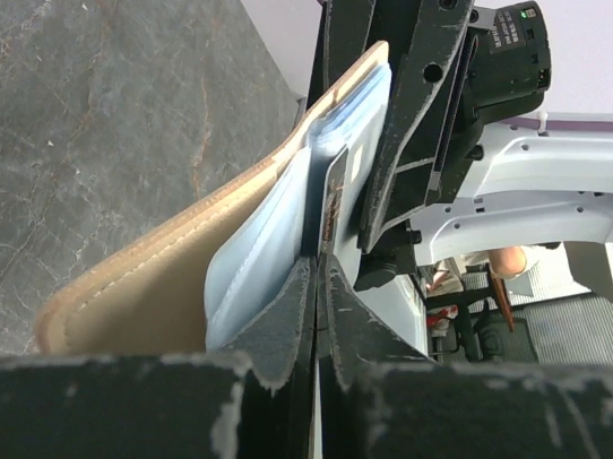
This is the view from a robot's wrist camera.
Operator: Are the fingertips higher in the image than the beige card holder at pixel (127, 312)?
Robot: yes
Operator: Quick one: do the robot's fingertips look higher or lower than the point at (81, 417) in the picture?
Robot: higher
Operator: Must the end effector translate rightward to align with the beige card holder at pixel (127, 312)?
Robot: no
